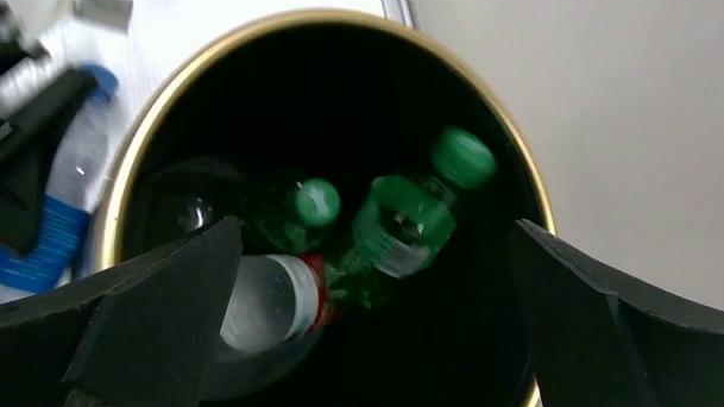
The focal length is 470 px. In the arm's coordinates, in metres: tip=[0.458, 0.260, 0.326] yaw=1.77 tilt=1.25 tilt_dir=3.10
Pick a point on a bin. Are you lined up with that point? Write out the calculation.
Bin: pixel (347, 92)
Spot straight below the gripper: (174, 278)
Offset right in the image: about 0.038 m
Offset up in the image: about 0.094 m
Image right, in the arm's axes = (cos(yaw), sin(yaw)) = (cos(1.77), sin(1.77)) = (-0.198, 0.980)
Image up, in the arm's axes = (-sin(yaw), cos(yaw)) = (-0.980, -0.198)
Move = offset right * image right + offset up * image up = 0.038 * (-0.198, 0.980) + 0.094 * (-0.980, -0.198) = (-0.100, 0.019) m
Target = tip + move = (0.458, 0.260) + (-0.100, 0.019) = (0.358, 0.279) m
Length of the move = sqrt((-0.100)^2 + 0.019^2) = 0.102 m
Lined up (within 0.02 m)? 0.102 >= 0.02, so no
